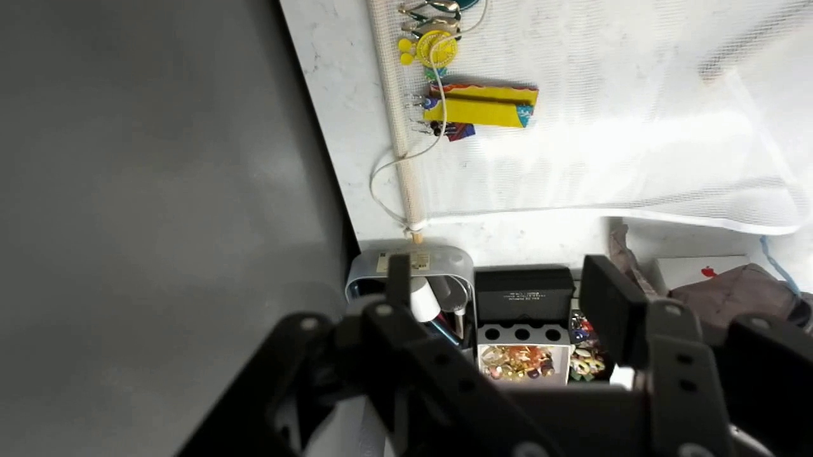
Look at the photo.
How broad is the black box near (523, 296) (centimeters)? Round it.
7
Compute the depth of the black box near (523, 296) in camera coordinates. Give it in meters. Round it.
0.56
